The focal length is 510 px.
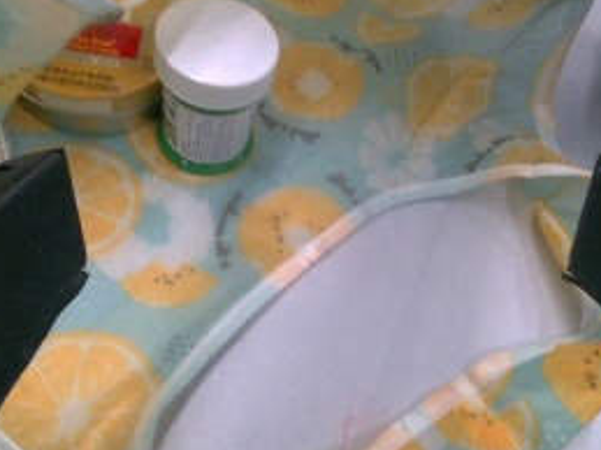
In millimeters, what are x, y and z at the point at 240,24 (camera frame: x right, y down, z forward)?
(-20, -67, 167)

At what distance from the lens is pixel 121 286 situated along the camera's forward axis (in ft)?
0.560

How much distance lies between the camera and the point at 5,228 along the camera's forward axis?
0.066 meters

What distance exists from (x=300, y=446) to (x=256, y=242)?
72 millimetres

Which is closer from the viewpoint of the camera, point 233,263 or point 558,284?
point 233,263

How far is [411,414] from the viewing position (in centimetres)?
17.6

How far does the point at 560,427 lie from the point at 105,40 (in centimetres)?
21.8

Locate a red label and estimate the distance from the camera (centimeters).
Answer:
[112,40], 19.0 centimeters

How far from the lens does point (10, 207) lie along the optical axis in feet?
0.218

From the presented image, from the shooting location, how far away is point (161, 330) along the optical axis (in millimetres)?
167

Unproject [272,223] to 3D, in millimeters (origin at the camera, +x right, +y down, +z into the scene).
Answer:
(-11, -1, 196)

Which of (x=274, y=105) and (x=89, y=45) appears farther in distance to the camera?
(x=274, y=105)

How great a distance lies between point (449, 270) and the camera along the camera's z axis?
0.207 metres

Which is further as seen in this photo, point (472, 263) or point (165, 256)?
point (472, 263)

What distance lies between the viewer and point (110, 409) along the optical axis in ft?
0.498

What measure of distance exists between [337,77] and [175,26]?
0.304 feet

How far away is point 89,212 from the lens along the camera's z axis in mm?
180

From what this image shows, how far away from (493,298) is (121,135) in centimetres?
16.3
